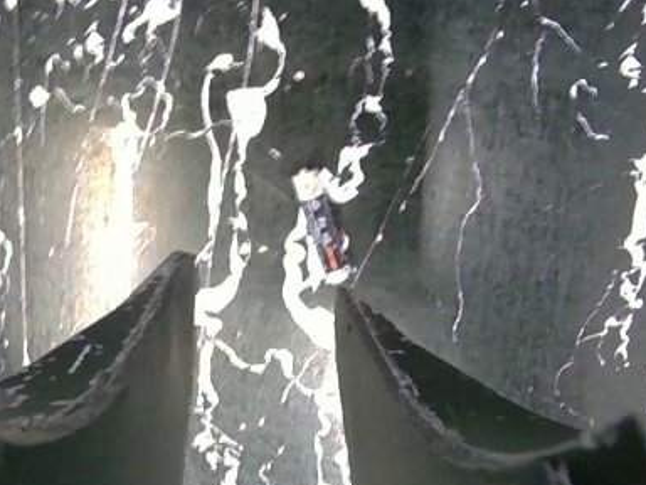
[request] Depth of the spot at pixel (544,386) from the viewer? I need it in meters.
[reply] 0.260 meters
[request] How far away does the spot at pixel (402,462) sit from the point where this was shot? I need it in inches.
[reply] 3.4 inches
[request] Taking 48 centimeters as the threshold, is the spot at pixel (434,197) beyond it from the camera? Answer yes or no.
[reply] no
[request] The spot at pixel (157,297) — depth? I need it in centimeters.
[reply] 13.2 centimeters
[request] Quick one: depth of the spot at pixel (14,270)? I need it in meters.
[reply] 0.257 meters
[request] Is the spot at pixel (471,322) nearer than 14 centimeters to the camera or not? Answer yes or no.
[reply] no
